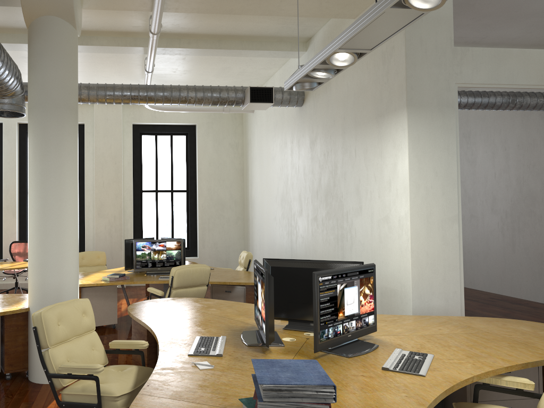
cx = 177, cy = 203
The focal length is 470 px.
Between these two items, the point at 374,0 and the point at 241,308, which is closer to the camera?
the point at 241,308

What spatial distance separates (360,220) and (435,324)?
211 centimetres

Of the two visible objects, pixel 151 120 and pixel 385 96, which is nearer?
pixel 385 96

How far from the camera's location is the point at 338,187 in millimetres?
6470

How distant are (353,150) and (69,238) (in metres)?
3.72

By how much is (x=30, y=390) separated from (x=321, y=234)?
4579 mm

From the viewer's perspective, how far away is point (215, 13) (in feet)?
18.9

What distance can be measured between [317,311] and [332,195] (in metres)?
4.00

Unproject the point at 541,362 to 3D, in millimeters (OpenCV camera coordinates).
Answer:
(2251, 979, 2919)

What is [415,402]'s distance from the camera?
228 cm

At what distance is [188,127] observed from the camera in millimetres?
11833

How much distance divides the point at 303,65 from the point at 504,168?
7.70m

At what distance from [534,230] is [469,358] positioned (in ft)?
25.0

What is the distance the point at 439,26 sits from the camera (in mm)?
4947

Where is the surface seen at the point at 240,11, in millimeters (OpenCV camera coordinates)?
(767, -2337, 5733)

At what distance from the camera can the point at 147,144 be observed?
19248 mm

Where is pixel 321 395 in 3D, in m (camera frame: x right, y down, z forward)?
(0.58, 0.77, 1.91)

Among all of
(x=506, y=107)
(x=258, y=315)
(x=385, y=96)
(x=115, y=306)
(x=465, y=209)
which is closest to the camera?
(x=258, y=315)

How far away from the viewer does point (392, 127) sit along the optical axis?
514cm

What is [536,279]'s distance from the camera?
8.78 m

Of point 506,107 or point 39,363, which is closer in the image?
point 39,363

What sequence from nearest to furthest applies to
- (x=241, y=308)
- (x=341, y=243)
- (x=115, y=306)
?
(x=241, y=308)
(x=341, y=243)
(x=115, y=306)

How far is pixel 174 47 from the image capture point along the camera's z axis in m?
7.35
